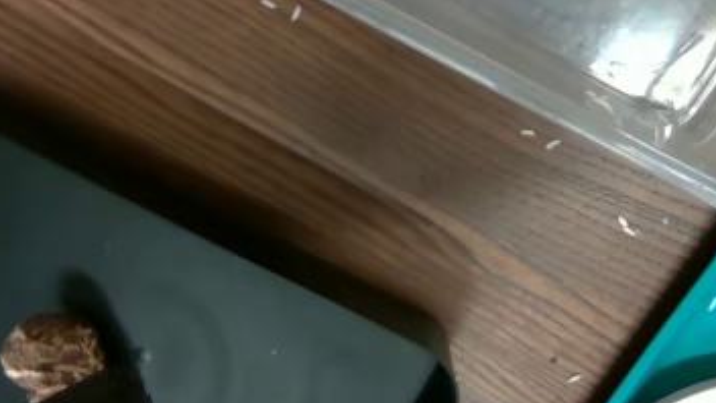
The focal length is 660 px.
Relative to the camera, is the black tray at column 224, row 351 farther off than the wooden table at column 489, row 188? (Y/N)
Y.
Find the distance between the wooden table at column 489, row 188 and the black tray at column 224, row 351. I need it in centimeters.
14.8 centimeters.
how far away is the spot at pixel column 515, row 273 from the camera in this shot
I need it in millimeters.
292 millimeters.
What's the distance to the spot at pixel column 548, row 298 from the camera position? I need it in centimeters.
29.1 centimeters.
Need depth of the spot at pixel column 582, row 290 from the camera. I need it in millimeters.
287 millimeters.
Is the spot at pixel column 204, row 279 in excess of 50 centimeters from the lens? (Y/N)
N.
